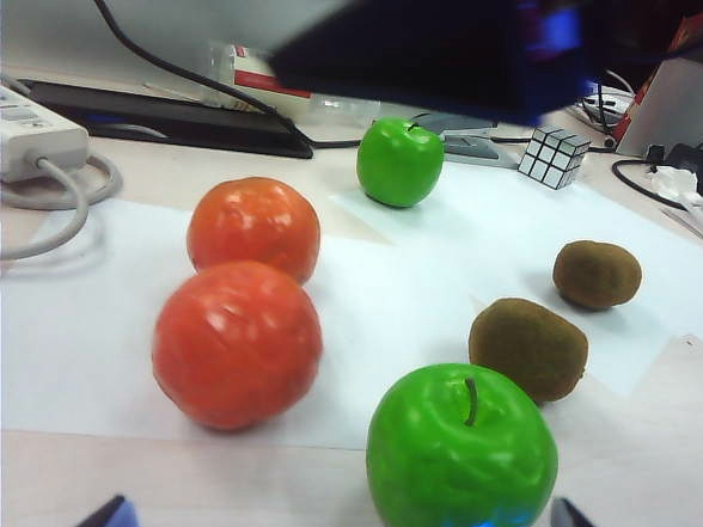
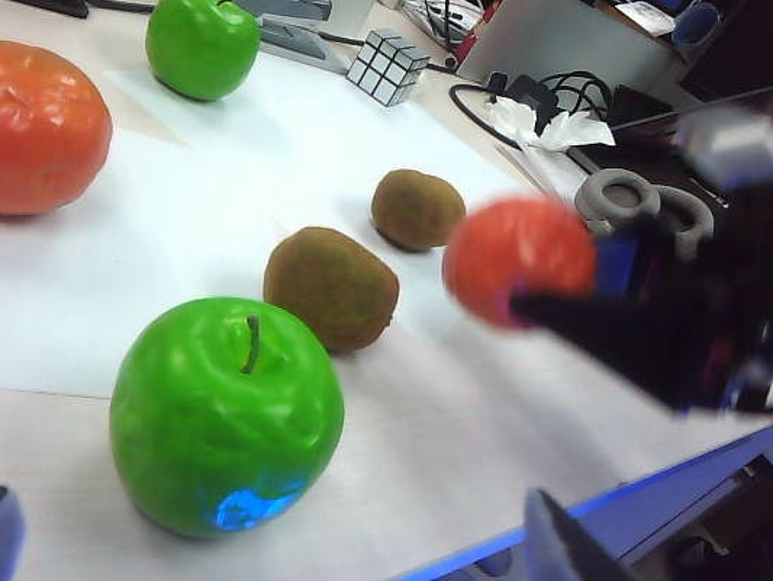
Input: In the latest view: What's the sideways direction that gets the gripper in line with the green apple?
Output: Left.
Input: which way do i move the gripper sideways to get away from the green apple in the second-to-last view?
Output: Left.
